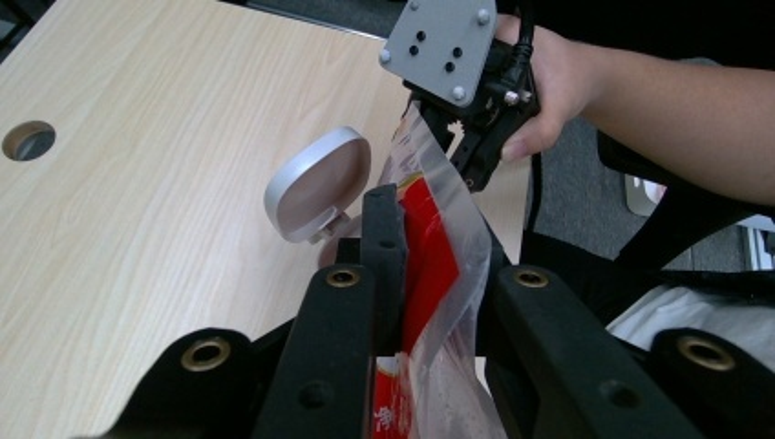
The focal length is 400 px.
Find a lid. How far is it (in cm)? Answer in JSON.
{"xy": [315, 185], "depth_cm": 23.2}
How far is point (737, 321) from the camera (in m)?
0.335
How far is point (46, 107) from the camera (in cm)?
42.2
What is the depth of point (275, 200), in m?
0.213
